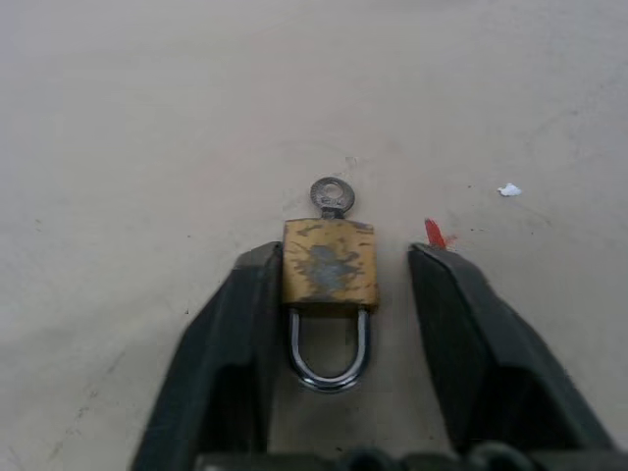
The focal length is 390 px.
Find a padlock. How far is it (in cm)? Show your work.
Location: (330, 275)
Edges: (283, 285), (377, 285)
Span in pixels = 377 - 283 = 94 px
True span ≈ 2.4 cm
Distance = focal length * true span / span in pixels = 390 * 2.4 / 94 = 10.0 cm
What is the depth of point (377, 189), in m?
0.114
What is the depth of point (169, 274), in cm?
10.0
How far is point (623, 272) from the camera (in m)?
0.101
